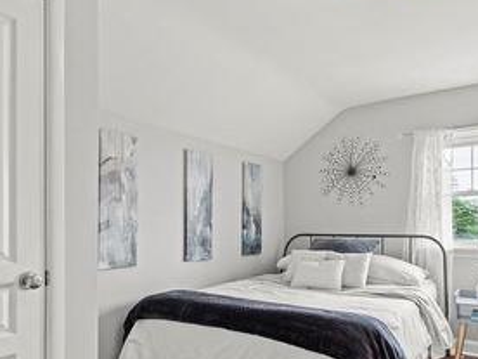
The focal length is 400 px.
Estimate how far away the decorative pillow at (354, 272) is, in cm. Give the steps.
Opposite edges: (356, 252), (356, 288)
Real size ~ 32.1 cm
Size in the image = 288 - 252 = 36 px
Depth = focal length * real size / size in the image = 400 * 32.1 / 36 = 356.7 cm
